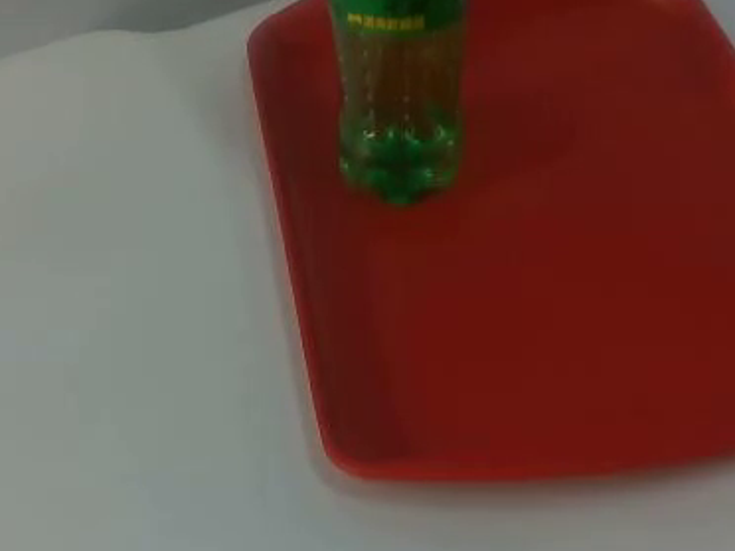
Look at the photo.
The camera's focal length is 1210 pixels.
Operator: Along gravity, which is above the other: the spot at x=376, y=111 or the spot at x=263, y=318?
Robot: The one that's higher is the spot at x=376, y=111.
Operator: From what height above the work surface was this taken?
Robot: The camera is 15.5 inches above the work surface.
